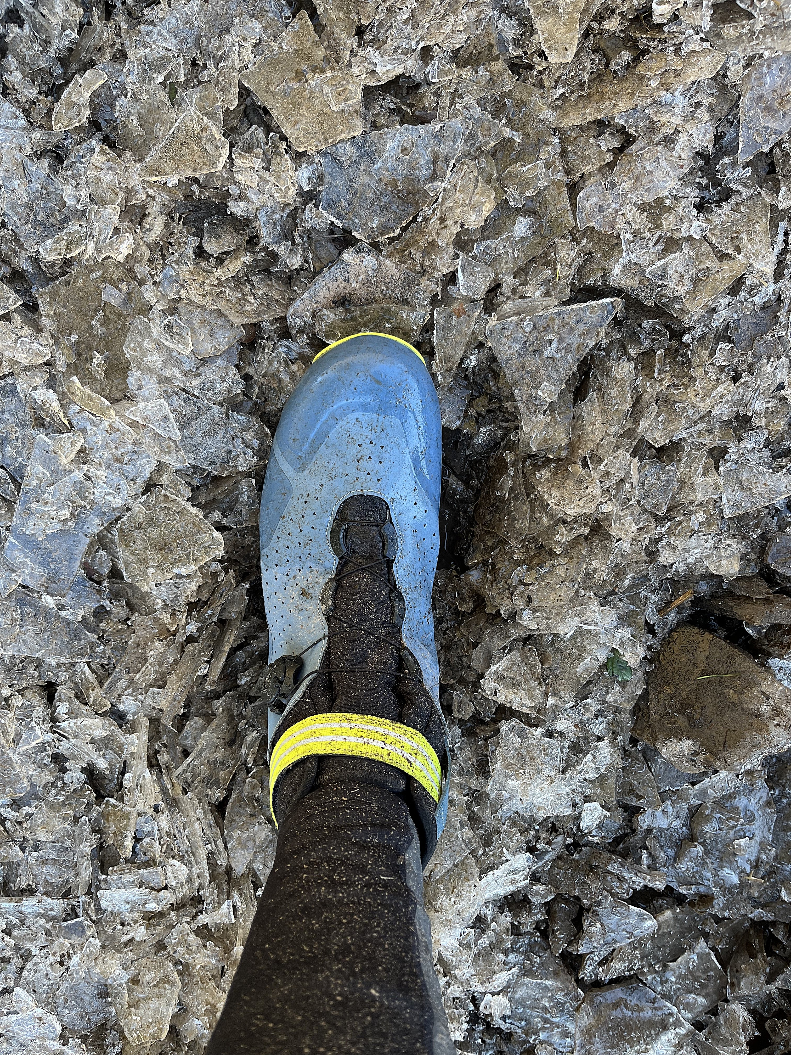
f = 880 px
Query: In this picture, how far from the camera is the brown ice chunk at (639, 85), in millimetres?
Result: 459 millimetres
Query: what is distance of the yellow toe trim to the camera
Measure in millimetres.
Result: 513 millimetres
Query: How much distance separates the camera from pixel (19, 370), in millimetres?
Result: 477 millimetres
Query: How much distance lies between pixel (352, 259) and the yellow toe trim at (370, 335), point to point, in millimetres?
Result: 44 millimetres
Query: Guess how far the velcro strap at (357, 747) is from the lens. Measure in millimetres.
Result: 444 millimetres
